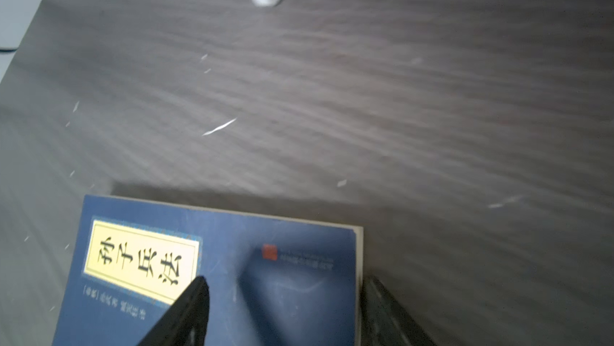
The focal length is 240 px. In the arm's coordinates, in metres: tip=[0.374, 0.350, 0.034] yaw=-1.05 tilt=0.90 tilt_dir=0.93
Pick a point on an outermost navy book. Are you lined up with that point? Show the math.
Outermost navy book: at (280, 269)
Spot straight below the gripper: (285, 287)
Gap right in the picture ≈ -0.002 m
Gap up in the picture ≈ 0.006 m
Picture right, in the arm's axes = (cos(yaw), sin(yaw)) = (cos(-1.05), sin(-1.05)) = (0.498, -0.867)
Picture up, in the arm's axes = (-sin(yaw), cos(yaw)) = (0.867, 0.498)
Move = gap right × picture right + gap up × picture up = -0.002 × (0.498, -0.867) + 0.006 × (0.867, 0.498) = (0.004, 0.005) m
Goal = tip + move = (0.374, 0.350) + (0.004, 0.005) = (0.378, 0.355) m
Length of the move = √(0.004² + 0.005²) = 0.006 m
Lined up (within 0.02 m)? 0.006 < 0.02, so yes
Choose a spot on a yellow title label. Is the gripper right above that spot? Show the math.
Yellow title label: at (148, 262)
Spot straight below the gripper: (285, 287)
Gap right in the picture ≈ -0.081 m
Gap up in the picture ≈ 0.006 m
Picture right, in the arm's axes = (cos(yaw), sin(yaw)) = (cos(-1.05), sin(-1.05)) = (0.498, -0.867)
Picture up, in the arm's axes = (-sin(yaw), cos(yaw)) = (0.867, 0.498)
Move = gap right × picture right + gap up × picture up = -0.081 × (0.498, -0.867) + 0.006 × (0.867, 0.498) = (-0.035, 0.073) m
Goal = tip + move = (0.374, 0.350) + (-0.035, 0.073) = (0.339, 0.423) m
Length of the move = √((-0.035)² + 0.073²) = 0.081 m
Lined up (within 0.02 m)? 0.081 ≥ 0.02, so no
